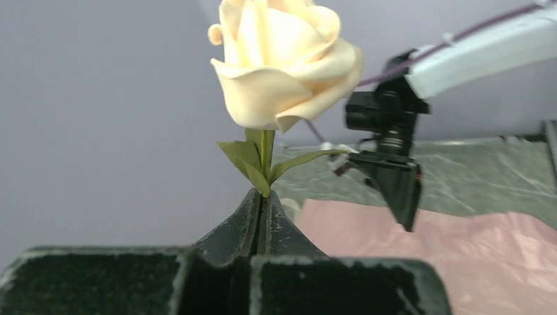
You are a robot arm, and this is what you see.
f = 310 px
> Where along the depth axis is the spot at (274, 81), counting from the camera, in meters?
0.084 meters
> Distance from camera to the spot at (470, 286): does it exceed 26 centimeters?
yes
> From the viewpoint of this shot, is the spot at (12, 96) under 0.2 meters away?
no
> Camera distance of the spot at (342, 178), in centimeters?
85.3 centimeters
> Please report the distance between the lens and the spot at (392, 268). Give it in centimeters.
3.3 centimeters
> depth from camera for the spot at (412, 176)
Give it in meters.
0.441 meters
